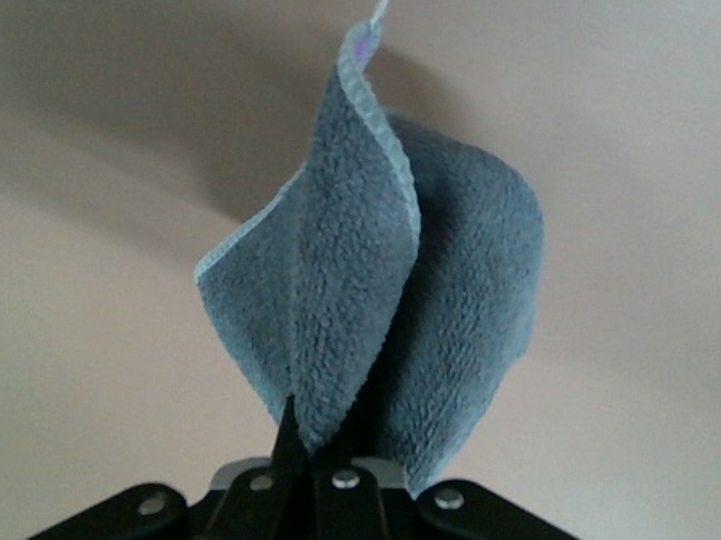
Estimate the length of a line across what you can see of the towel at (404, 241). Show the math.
Real size ≈ 6.9 cm
Edge pixels: (298, 173), (531, 322)
Size in pixels = √((531 − 298)² + (322 − 173)²) = 277 px
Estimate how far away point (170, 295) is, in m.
0.34
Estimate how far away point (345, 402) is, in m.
0.14
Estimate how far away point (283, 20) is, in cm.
25.4
